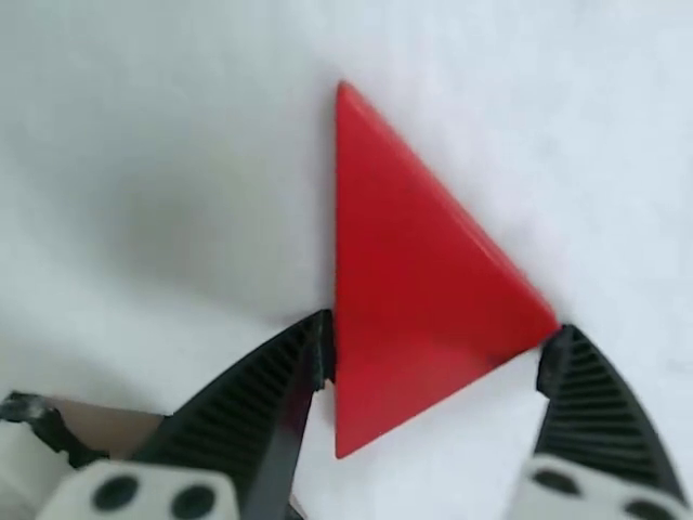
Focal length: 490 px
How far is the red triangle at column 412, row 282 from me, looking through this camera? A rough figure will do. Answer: Maybe 4 inches.
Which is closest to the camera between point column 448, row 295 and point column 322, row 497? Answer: Point column 448, row 295.
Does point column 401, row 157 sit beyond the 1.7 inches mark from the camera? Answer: yes
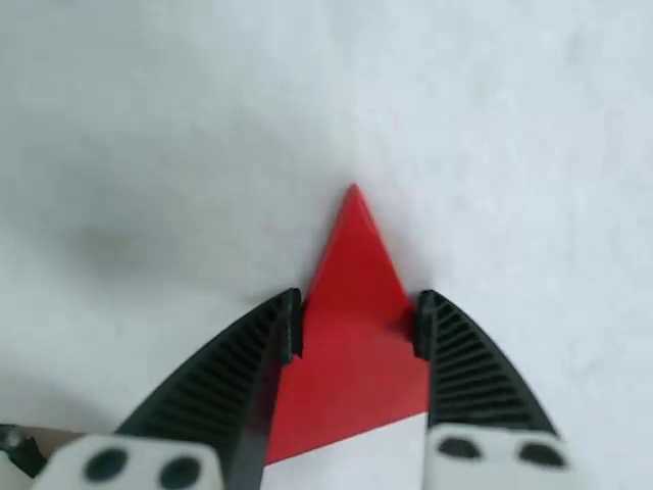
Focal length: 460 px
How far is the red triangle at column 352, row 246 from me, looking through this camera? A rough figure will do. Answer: Maybe 5 inches.
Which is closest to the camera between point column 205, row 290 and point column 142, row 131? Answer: Point column 142, row 131.
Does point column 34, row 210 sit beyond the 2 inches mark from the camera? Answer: yes
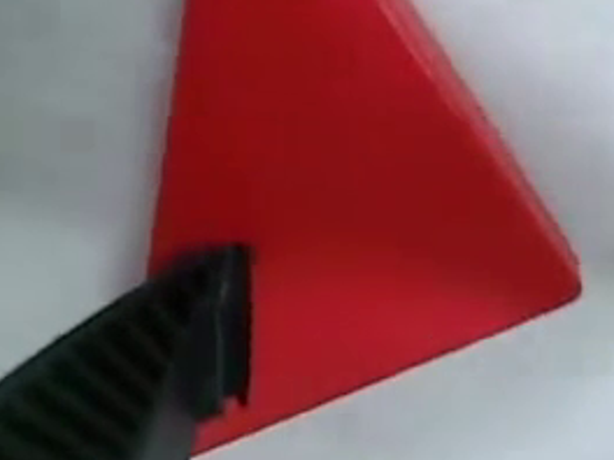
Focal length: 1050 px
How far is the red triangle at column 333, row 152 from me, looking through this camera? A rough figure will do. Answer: Maybe 5 inches.
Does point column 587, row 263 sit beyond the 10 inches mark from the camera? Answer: no
